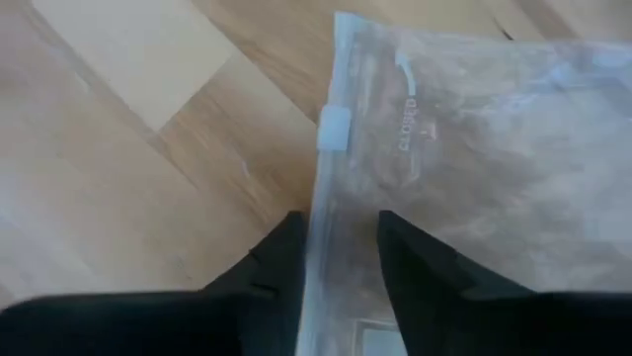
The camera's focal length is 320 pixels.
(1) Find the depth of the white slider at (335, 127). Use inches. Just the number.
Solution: 4.1
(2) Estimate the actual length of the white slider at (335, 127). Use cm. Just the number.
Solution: 1.4
